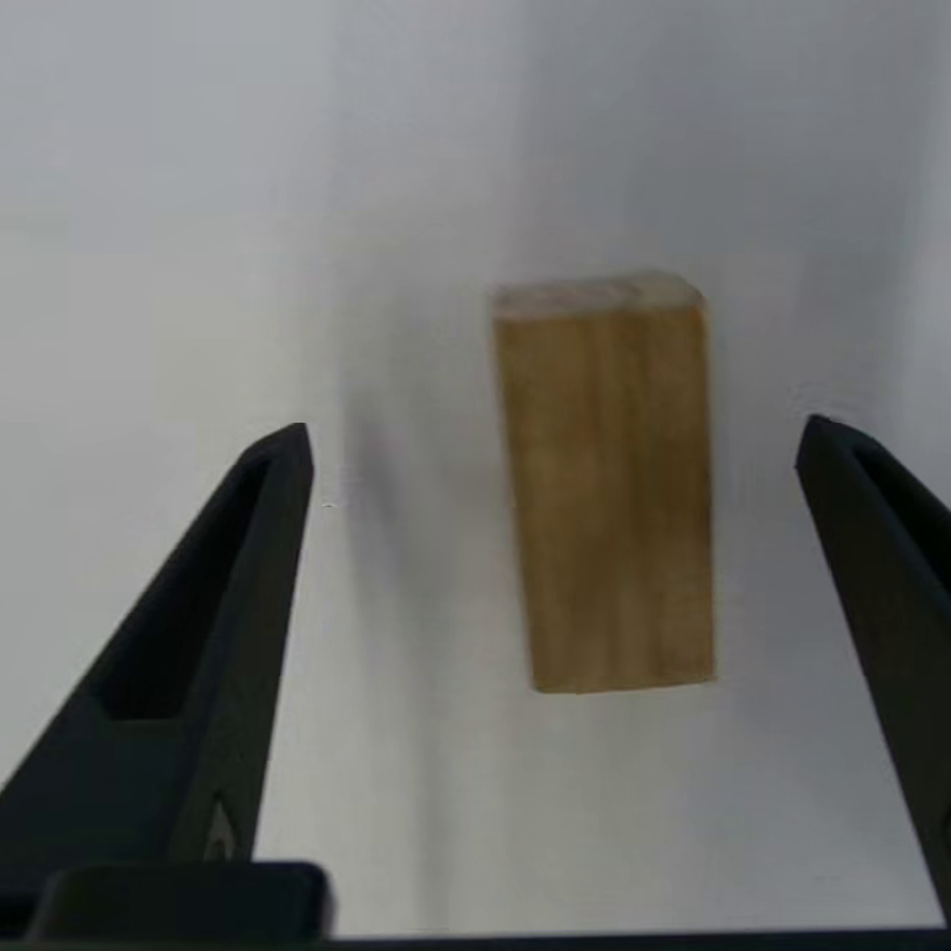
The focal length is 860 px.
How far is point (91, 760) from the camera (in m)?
0.071
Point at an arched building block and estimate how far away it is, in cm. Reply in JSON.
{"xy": [602, 481], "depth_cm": 11.1}
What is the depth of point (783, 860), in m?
0.176
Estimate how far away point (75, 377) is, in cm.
14.3
